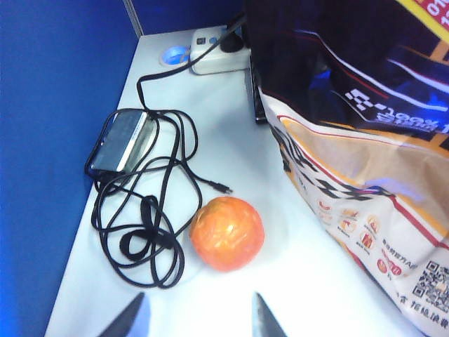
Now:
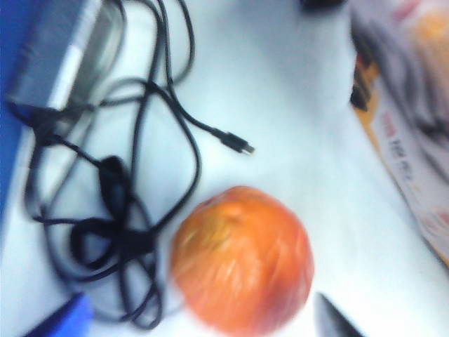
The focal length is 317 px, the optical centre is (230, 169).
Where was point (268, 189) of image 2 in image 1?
hidden
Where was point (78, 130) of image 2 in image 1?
[128, 185]
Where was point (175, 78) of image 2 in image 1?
[187, 157]
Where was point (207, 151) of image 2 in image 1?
[206, 194]
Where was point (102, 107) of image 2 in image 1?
[144, 172]
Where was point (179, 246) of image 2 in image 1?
[196, 219]
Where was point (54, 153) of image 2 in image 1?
[111, 198]
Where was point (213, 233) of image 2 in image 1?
[214, 207]
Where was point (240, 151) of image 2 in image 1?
[225, 192]
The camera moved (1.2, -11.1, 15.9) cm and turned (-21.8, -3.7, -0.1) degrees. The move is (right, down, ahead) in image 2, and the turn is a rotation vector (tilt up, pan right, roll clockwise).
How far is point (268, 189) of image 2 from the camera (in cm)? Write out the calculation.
In image 1: hidden, so can't triangulate
Depth ≈ 22.1 cm
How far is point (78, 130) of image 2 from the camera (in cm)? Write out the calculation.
In image 1: (128, 185)
Lens distortion: small
Without the rotation = (128, 185) rotated by (21.8, 3.7, 0.1) degrees = (146, 61)
Parallax in y = 61 − 130 = -69 px
Pixels from centre = 61 − 169 = -108 px
Depth = (focal length × move down − pixels from centre × move ahead) ÷ parallax = (317 × (-11.1) − (-108) × 15.9) ÷ (-69) = (-3518.7 − (-1717.2)) ÷ (-69) = -1801.5 ÷ (-69) = 26.1 cm
